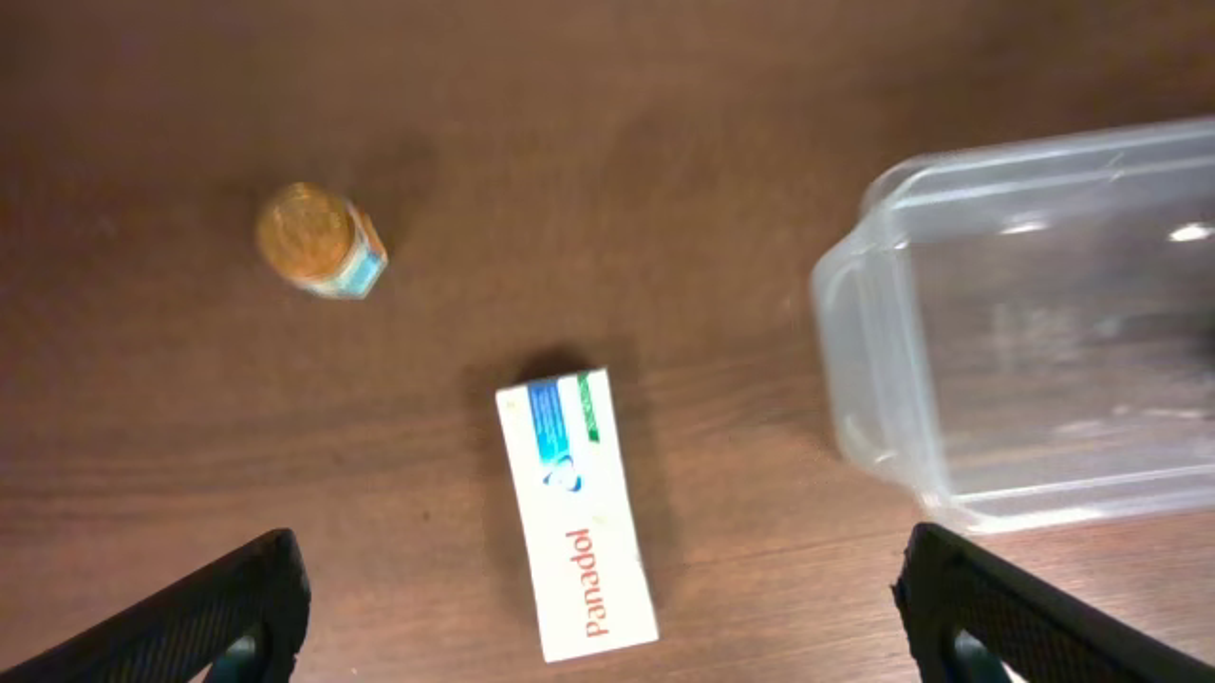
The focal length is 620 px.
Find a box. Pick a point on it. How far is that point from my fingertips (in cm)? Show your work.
Where the fingertips would meet: pixel (604, 561), depth: about 9.5 cm
Box: pixel (576, 513), depth: about 26.9 cm
Forward = object depth - fingertip depth = 26.9 - 9.5 = 17.4 cm
Right of the fingertips: about -1.4 cm
Down from the fingertips: about 4.0 cm
Distance = sqrt(forward^2 + right^2 + down^2) = sqrt(17.4^2 + (-1.4)^2 + 4.0^2) = 17.9 cm
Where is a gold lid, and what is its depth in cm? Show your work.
Position in the image: (317, 241)
Edge pixels: (261, 211), (346, 253)
Size in pixels = sqrt((346 - 261)^2 + (253 - 211)^2) = 95 px
Real size: about 3.9 cm
Depth = focal length * real size / size in pixels = 620 * 3.9 / 95 = 25.5 cm
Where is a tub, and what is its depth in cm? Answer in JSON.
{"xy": [1045, 325], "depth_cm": 31.4}
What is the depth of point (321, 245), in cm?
25.8
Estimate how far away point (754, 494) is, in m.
0.302
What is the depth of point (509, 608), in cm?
29.4
